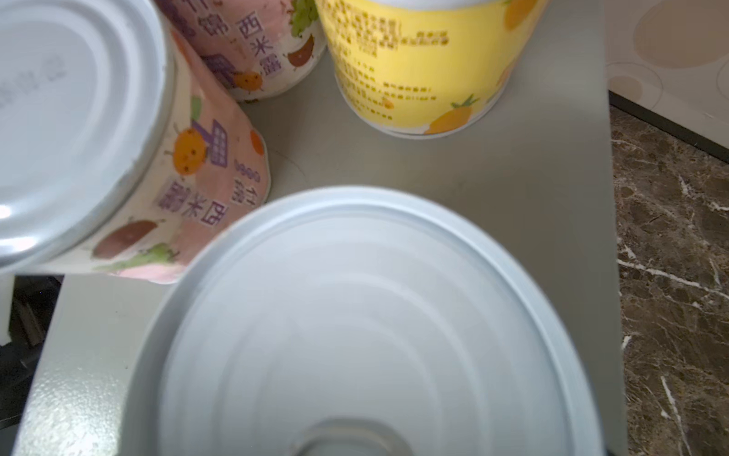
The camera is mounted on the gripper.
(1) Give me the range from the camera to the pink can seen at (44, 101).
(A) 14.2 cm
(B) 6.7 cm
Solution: (B)
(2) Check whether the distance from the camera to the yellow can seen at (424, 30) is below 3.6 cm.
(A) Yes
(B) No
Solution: (B)
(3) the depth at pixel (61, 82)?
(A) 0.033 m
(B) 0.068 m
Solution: (B)
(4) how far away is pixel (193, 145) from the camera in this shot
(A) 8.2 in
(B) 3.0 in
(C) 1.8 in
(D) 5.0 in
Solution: (B)
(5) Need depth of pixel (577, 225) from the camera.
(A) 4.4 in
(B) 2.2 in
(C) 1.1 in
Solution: (A)
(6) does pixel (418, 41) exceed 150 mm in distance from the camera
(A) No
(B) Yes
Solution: (A)
